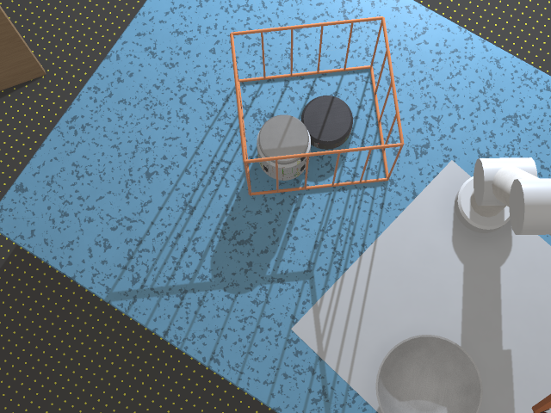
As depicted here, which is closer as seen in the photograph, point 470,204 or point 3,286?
point 470,204

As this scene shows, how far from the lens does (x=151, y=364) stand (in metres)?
1.951

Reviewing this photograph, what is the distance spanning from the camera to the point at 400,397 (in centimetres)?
130.2

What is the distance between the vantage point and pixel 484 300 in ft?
4.402

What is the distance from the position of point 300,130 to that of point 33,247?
1.550 feet

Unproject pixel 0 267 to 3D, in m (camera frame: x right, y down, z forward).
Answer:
(-0.652, 0.144, 2.010)

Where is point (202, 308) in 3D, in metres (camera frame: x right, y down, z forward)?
(-0.115, 0.162, 1.345)

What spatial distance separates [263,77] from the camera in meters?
1.428

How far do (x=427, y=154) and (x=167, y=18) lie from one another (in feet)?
1.652

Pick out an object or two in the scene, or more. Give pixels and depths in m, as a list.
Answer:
- bowl (429, 378): 1.310 m

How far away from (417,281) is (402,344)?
115 millimetres

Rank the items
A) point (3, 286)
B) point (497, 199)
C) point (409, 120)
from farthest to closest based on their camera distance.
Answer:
point (3, 286) > point (409, 120) > point (497, 199)

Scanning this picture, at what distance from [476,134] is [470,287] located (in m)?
0.258

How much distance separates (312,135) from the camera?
137.6 cm

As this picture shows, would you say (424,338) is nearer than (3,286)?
Yes

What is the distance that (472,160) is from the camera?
1399 millimetres

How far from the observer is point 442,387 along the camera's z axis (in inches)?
51.41

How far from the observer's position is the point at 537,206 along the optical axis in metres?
1.004
